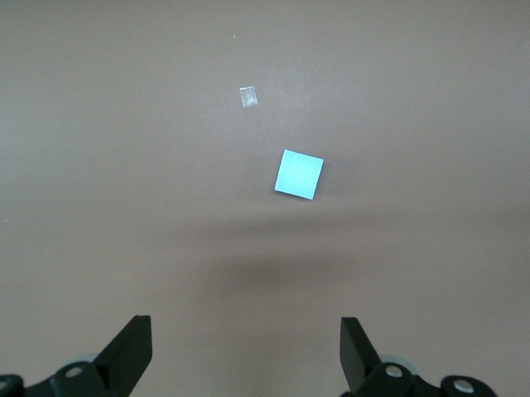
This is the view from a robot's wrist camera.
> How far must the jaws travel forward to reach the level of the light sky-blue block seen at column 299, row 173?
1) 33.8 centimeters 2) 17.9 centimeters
1)
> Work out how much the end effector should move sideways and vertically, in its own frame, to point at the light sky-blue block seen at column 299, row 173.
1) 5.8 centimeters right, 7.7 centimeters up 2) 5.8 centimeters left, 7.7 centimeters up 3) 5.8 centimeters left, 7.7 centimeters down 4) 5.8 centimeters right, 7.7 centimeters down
1)
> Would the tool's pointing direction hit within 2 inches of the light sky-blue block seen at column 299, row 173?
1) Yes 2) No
2)
